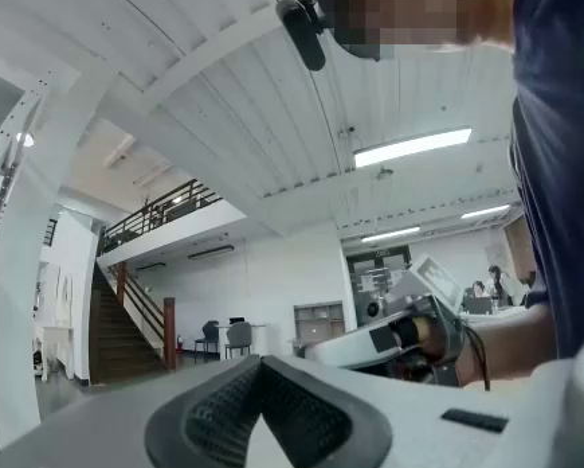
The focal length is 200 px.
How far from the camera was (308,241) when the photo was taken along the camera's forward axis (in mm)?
3873

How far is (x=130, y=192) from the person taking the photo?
5058mm

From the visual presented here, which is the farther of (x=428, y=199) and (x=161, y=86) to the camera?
(x=428, y=199)

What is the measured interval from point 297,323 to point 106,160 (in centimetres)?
640.9

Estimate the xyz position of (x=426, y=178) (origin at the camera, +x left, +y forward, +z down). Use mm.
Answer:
(-2023, 2830, -865)

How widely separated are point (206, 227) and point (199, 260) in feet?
5.084

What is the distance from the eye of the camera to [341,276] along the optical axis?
3525 mm

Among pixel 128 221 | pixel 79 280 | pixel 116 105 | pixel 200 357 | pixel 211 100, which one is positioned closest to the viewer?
pixel 116 105

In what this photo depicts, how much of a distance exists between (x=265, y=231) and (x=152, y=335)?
317.0cm

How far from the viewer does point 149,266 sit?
4398 mm

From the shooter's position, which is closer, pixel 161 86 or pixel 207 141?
pixel 161 86

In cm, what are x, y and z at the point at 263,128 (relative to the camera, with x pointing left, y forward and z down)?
(23.9, 179.1, -98.8)

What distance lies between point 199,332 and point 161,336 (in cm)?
96.4

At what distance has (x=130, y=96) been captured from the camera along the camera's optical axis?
40.34 inches

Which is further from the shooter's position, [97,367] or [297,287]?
[297,287]

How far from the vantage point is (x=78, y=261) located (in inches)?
74.12

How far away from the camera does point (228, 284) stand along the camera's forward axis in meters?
3.928

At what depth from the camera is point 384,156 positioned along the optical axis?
180.7 centimetres

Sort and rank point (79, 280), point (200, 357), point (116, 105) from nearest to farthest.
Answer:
1. point (116, 105)
2. point (79, 280)
3. point (200, 357)

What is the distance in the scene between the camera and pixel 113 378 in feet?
5.439

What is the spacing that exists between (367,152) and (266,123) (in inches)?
36.39

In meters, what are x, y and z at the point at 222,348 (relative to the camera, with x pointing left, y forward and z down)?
(1.258, 3.213, 2.131)

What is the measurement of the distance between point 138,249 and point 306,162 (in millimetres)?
3710
